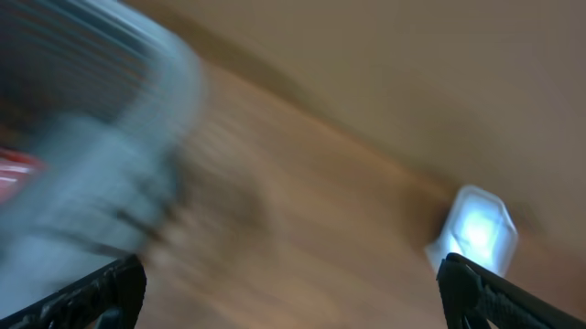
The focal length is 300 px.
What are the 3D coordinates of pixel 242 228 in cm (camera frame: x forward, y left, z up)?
(49.1, 8.4, -10.6)

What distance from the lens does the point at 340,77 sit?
0.48 m

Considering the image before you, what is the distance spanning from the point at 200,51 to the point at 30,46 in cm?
29.6

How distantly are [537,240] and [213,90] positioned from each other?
0.71m

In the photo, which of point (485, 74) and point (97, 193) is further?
point (97, 193)

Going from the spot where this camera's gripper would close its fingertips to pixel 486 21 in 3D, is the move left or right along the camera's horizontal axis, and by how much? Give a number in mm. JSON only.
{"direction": "right", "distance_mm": 207}

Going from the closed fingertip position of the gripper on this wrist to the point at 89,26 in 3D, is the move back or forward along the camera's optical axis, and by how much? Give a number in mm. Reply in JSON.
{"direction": "forward", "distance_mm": 192}

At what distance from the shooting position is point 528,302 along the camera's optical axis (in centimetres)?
6.4

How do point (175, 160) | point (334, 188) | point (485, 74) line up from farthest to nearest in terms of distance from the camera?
point (334, 188) > point (175, 160) > point (485, 74)

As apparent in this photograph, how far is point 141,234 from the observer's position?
43.9 centimetres

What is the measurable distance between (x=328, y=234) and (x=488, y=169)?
11.44 inches

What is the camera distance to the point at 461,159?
505 millimetres

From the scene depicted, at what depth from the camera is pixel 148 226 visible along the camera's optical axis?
45.0cm

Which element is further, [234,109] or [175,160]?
[234,109]

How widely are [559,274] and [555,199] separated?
0.646 ft

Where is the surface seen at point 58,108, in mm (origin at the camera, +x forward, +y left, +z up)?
(434, 347, 84)

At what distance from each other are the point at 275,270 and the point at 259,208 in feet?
0.34

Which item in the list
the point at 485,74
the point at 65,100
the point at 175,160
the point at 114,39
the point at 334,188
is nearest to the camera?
the point at 114,39

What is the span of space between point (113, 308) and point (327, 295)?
1.448 ft

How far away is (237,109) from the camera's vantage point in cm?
58.1

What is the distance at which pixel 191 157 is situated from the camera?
52.6cm

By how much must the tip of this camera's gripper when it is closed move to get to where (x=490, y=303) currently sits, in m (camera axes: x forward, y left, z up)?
(-0.024, -0.049, 0.000)

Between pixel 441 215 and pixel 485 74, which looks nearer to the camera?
pixel 485 74

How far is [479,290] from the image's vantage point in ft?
0.25

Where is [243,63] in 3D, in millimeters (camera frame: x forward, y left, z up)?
(568, 96, 195)

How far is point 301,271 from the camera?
482 millimetres

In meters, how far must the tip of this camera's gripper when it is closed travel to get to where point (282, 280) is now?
0.41
